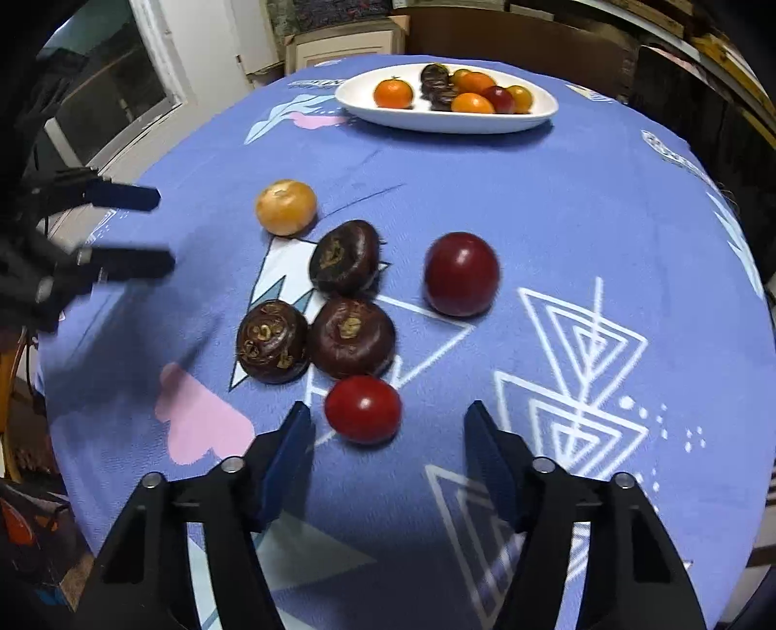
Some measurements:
Which side of the dark fruit at (273, 355), right or left as the camera sees it, would you poke so that it slides closer to the orange fruit at (392, 92)?
(a) left (b) right
a
When the orange fruit at (392, 92) is pulled away from the dark fruit at (273, 355), which side of the orange fruit at (392, 92) goes first, left or right?
(a) right (b) left
a
Which is nearer to bumping into the bottom border of the picture: the orange fruit at (392, 92) or the dark fruit at (273, 355)?
(a) the orange fruit (b) the dark fruit
b
